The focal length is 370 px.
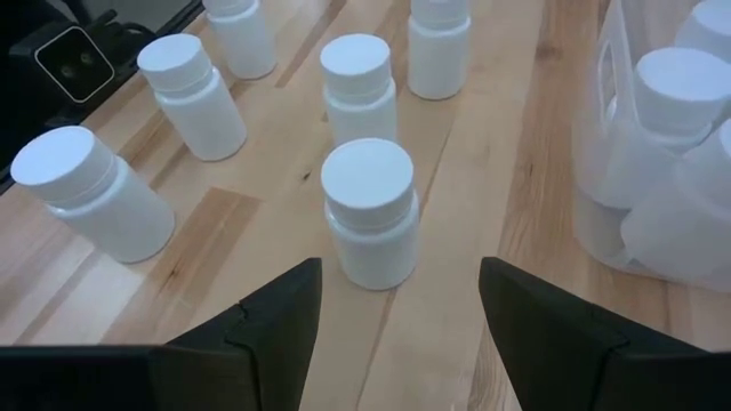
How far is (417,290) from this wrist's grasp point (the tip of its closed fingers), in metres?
0.082

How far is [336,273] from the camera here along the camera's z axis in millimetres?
195

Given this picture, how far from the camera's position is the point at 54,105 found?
10.86 inches

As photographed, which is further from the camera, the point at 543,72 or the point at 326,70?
the point at 543,72

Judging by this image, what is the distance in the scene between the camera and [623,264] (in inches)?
7.05

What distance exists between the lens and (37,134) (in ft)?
0.933

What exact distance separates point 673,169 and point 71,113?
1.251ft

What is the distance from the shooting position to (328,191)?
0.451 feet

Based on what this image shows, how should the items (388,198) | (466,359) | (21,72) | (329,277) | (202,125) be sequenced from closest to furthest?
(388,198)
(466,359)
(329,277)
(202,125)
(21,72)

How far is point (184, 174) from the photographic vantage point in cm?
24.5

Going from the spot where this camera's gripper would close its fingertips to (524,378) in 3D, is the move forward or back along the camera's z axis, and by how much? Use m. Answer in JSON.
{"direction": "back", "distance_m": 0.028}

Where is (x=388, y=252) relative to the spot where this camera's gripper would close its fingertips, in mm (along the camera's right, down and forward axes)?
(-1, 0, 49)

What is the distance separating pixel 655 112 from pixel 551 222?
71 mm

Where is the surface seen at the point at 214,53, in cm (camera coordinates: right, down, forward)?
(-13.4, -13.7, 32.7)

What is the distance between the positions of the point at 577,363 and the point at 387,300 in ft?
0.408

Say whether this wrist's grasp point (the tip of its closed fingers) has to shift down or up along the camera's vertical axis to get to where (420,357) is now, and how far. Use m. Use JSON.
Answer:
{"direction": "down", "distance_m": 0.049}

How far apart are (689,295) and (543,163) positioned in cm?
9.6

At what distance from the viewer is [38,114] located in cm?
28.0

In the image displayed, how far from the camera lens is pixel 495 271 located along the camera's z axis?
0.095 metres

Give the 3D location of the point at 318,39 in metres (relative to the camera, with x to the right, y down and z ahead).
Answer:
(-0.042, -0.148, 0.325)

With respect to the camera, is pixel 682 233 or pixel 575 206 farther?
pixel 575 206

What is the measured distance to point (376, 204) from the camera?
0.433ft

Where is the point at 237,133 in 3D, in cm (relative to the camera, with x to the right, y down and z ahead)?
(-8.6, -5.0, 24.7)

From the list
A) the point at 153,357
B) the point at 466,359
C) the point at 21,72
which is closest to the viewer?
the point at 153,357

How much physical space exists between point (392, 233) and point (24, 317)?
20.4 centimetres

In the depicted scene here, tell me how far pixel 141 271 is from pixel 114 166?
63 mm

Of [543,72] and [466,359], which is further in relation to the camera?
[543,72]
